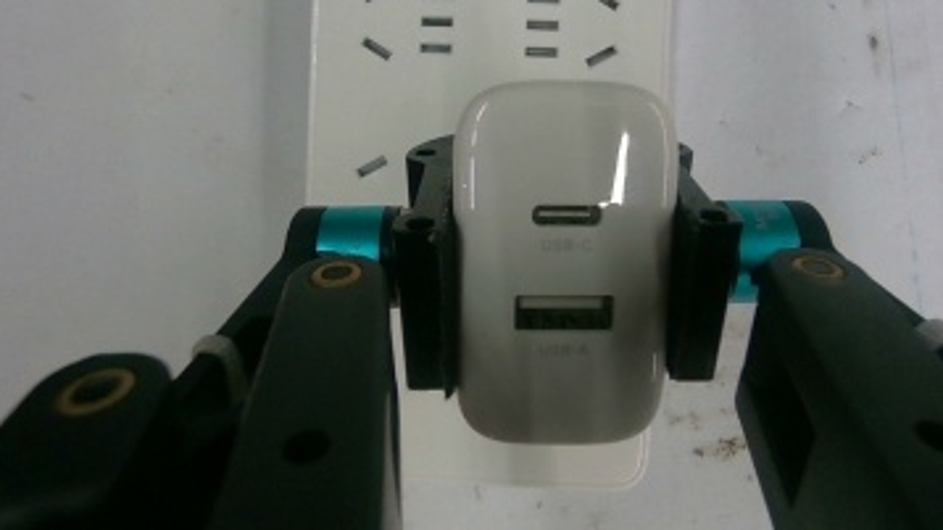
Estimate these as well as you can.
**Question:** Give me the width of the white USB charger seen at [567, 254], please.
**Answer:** Best guess: 0.027 meters.

